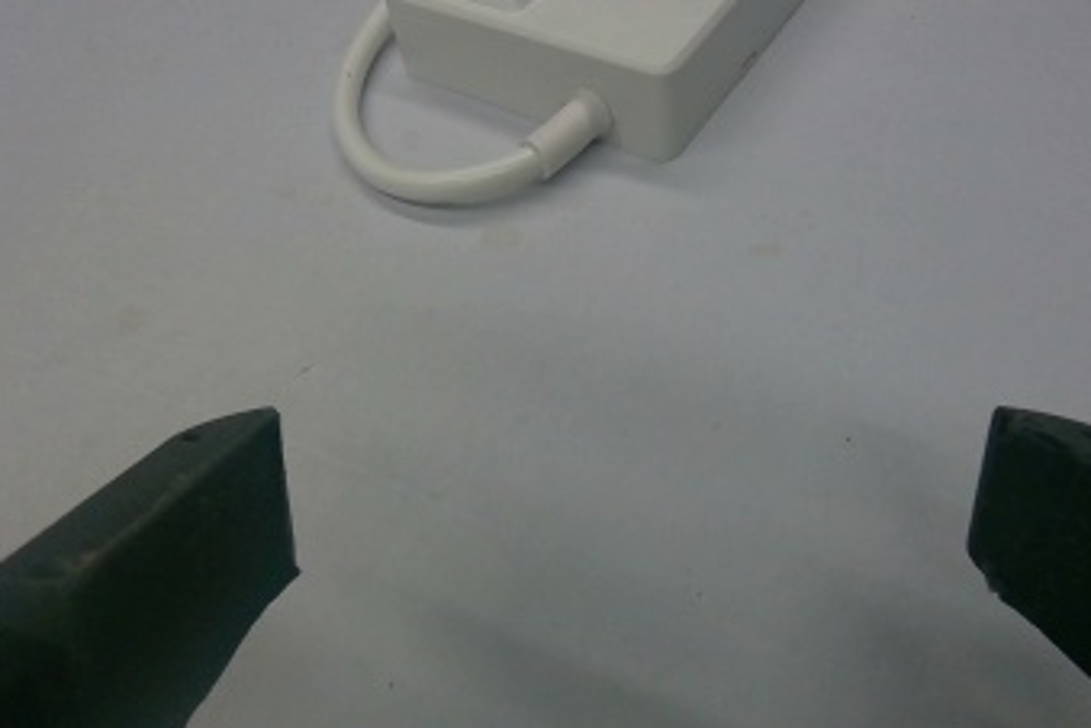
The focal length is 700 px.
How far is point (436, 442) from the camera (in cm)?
13.5
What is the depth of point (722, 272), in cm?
14.8
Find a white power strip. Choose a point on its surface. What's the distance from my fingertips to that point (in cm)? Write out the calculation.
Where the fingertips would meet: at (617, 426), depth: about 11.2 cm
White power strip: at (616, 69), depth: about 15.3 cm
Ahead = object depth - fingertip depth = 15.3 - 11.2 = 4.1 cm
Right of the fingertips: about 0.3 cm
Down from the fingertips: about -7.6 cm
Straight-line distance = sqrt(ahead^2 + right^2 + down^2) = sqrt(4.1^2 + 0.3^2 + (-7.6)^2) = 8.6 cm
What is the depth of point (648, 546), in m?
0.12
